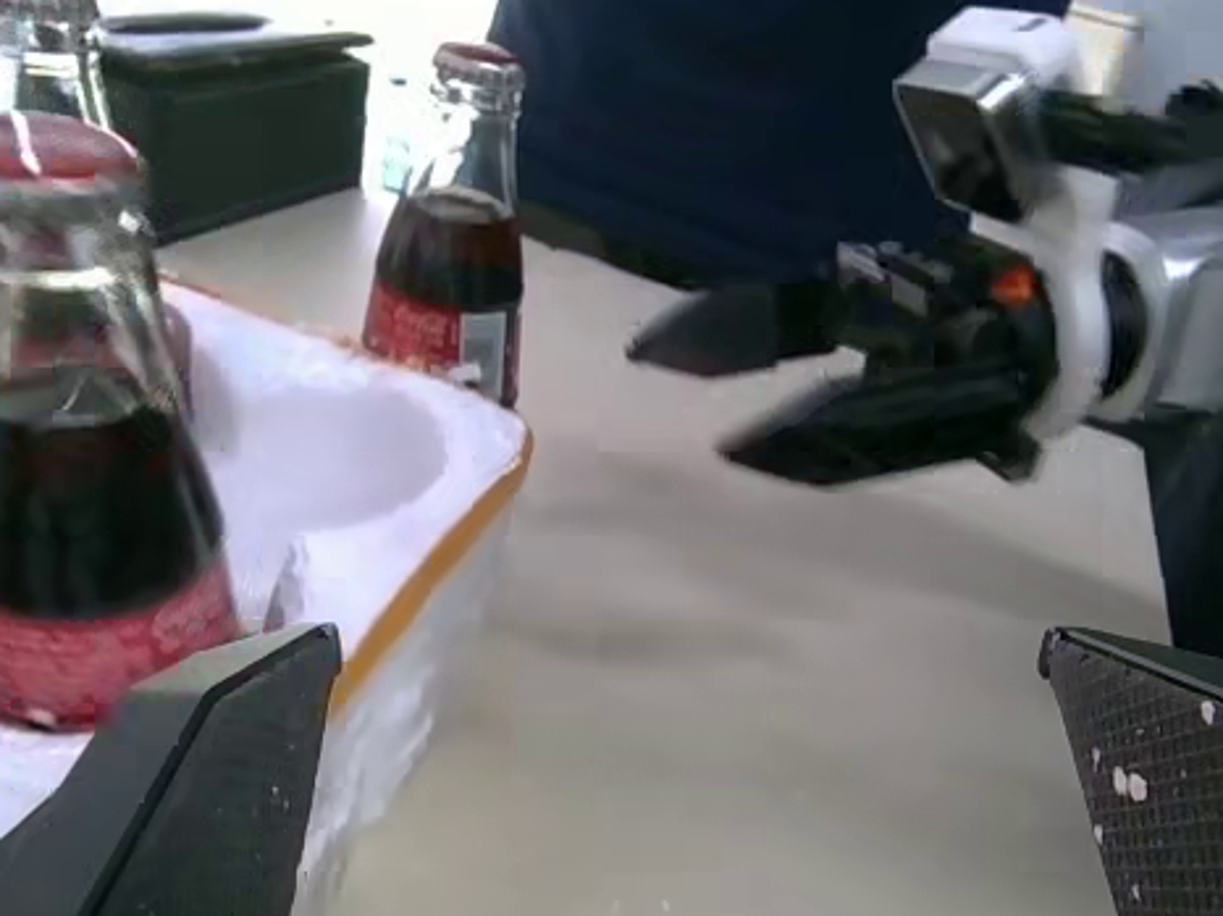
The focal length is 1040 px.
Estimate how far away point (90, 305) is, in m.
0.156
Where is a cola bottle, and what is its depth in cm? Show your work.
Pixel: (444, 313)
Endpoints: (391, 218), (517, 226)
Span in pixels = sqrt((517 - 391)^2 + (226 - 218)^2) = 126 px
Physical span ≈ 3.9 cm
Depth = focal length * physical span / span in pixels = 1040 * 3.9 / 126 = 32.2 cm
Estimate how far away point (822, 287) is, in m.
0.360
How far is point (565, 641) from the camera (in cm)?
36.1
